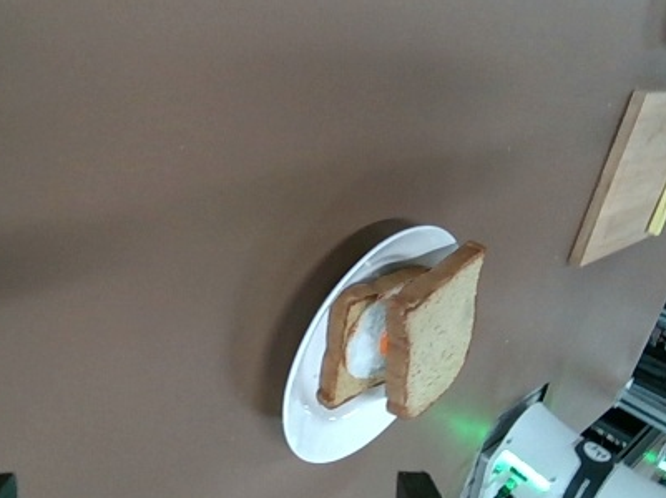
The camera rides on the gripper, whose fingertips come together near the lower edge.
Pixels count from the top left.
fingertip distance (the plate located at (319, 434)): 408 mm.
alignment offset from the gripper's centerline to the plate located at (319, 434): Right by 70 mm and down by 136 mm.
